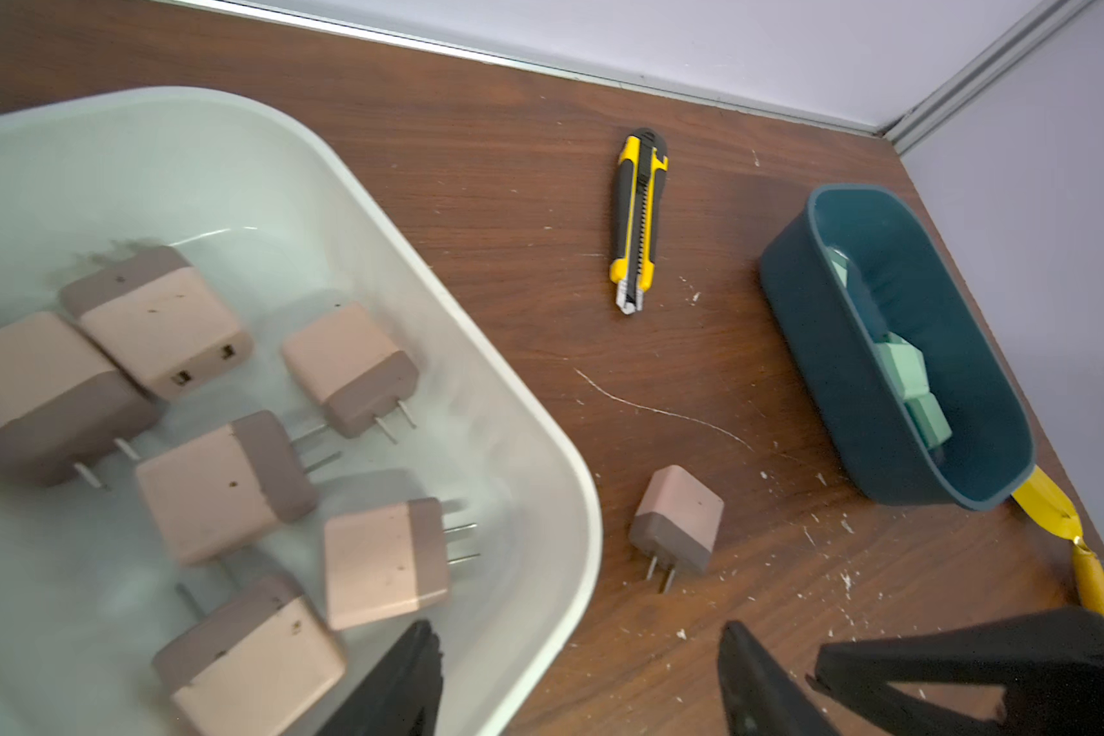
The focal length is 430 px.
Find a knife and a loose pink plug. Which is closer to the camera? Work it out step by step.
Knife: pixel (637, 217), depth ≈ 32.2 cm
Loose pink plug: pixel (680, 521), depth ≈ 23.5 cm
Compare the depths: 23.5 < 32.2
Closer to the camera: loose pink plug
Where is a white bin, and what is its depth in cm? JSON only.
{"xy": [528, 444], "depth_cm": 19.1}
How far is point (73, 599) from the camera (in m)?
0.15
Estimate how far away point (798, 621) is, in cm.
27.7
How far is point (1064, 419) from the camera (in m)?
0.51
